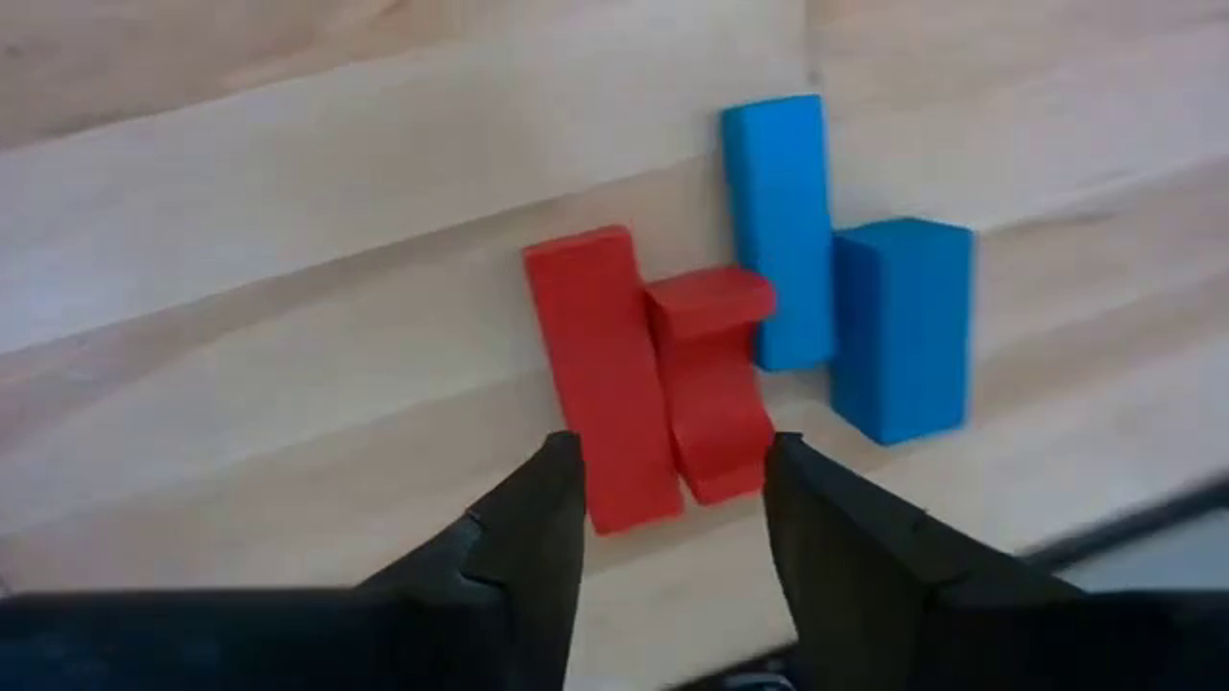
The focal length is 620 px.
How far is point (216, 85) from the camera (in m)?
0.145
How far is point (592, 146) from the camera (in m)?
0.168
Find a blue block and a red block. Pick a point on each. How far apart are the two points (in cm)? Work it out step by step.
Blue block: pixel (771, 127), depth ≈ 16.2 cm
Red block: pixel (586, 286), depth ≈ 16.7 cm
Gap in the image plane ≈ 6.3 cm
Depth gap = 16.7 - 16.2 = 0.5 cm
Total distance = sqrt(gap in the image plane^2 + depth gap^2) = sqrt(6.3^2 + 0.5^2) = 6.3 cm
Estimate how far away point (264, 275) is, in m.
0.161
